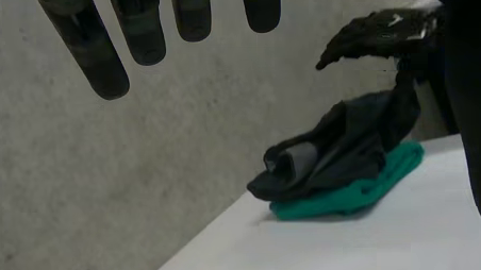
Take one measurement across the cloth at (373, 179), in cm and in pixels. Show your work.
Actual size ≈ 22.5 cm
Opposite edges: (288, 219), (422, 158)
Apparent size = √((422 - 288)² + (219 - 158)²) = 147 px
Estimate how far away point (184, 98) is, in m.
0.87
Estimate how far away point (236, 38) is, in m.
1.01
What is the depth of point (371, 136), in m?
0.57
